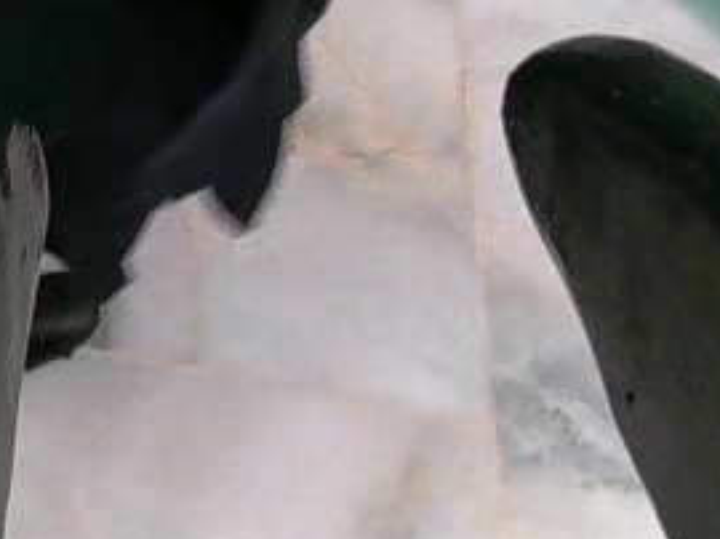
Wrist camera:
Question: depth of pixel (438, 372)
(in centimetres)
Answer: 75.9 centimetres.

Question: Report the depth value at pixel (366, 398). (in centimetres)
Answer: 74.8 centimetres.

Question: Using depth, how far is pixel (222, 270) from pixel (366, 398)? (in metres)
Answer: 0.135 metres.

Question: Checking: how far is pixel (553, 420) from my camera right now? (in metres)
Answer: 0.755 metres.

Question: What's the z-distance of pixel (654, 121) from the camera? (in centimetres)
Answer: 8.4 centimetres.

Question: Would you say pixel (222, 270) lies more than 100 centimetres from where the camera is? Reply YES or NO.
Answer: NO.

